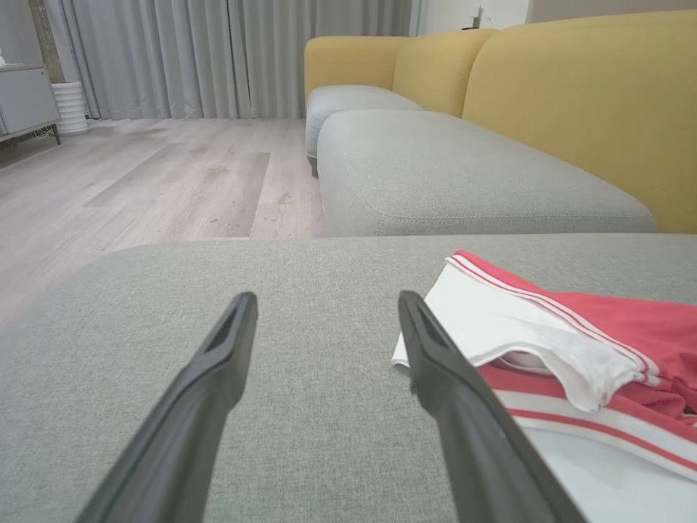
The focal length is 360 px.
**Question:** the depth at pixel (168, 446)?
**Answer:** about 6.1 centimetres

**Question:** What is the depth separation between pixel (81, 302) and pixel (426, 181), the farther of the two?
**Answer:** about 36.2 centimetres

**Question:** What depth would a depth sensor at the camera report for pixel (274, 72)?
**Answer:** about 323.4 centimetres

